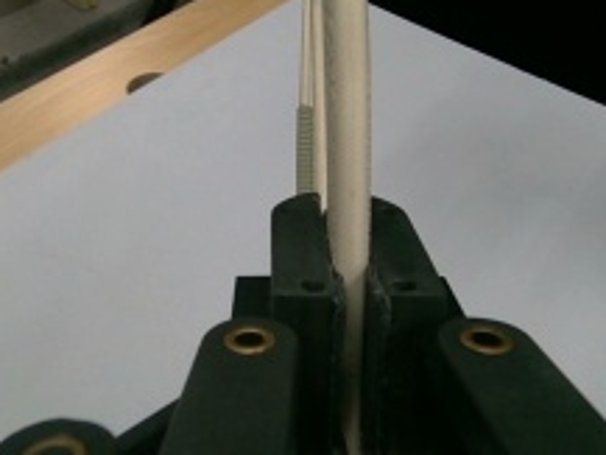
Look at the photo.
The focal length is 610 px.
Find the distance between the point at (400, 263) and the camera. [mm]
about 88mm
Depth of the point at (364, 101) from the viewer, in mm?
about 85mm
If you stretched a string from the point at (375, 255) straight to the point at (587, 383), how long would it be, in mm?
about 347mm
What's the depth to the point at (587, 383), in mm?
about 383mm
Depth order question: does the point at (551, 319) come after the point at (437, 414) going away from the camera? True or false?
true
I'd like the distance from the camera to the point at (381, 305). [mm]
about 81mm
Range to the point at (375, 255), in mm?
about 91mm
